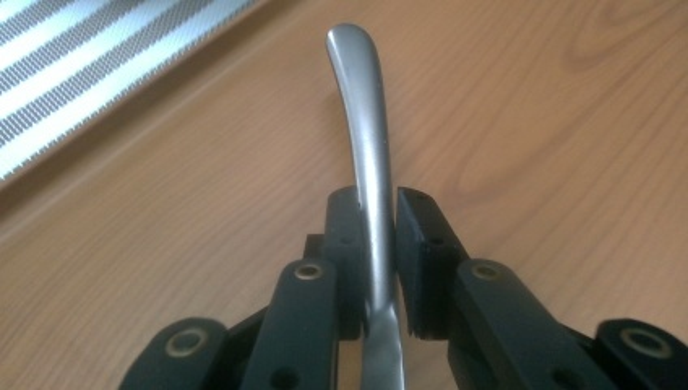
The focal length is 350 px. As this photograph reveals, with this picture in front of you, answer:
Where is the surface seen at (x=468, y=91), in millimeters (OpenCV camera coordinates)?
(58, -48, 164)

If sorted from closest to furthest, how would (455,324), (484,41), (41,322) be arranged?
(455,324) < (41,322) < (484,41)

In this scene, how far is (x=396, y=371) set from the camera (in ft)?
0.286

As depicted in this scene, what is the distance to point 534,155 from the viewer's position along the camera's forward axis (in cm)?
15.6

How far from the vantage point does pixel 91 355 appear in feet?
0.395

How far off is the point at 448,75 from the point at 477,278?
0.403ft

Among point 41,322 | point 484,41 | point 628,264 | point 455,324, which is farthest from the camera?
point 484,41

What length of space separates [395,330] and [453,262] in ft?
0.086

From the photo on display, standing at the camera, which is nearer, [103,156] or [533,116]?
[103,156]

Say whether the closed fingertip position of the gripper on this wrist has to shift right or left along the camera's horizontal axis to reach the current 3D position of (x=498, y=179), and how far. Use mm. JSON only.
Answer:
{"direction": "right", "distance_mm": 57}

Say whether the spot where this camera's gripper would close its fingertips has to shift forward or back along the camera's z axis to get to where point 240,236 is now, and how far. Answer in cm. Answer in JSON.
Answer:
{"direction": "forward", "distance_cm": 2.3}

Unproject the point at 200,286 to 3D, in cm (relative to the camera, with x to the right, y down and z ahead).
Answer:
(-5.3, 3.4, 13.0)

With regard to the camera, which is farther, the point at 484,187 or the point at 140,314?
the point at 484,187

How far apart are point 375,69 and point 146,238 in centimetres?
10.4

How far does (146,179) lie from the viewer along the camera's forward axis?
140 mm

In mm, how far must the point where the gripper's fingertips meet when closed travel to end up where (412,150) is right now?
51

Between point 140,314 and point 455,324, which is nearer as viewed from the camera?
point 455,324

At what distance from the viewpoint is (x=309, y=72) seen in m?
0.160

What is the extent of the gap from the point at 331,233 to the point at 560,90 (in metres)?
0.149

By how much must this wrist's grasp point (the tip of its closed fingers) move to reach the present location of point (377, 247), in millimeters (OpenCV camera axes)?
(-1, 7, -19)

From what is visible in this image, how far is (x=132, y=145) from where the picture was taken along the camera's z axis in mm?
143

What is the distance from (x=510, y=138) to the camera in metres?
0.158

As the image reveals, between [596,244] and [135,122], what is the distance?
0.198m

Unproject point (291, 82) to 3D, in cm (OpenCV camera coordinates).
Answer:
(-2.4, -5.1, 15.8)

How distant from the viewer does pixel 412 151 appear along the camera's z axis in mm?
152

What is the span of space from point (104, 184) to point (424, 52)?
151 mm

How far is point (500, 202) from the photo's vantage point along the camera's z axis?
148mm
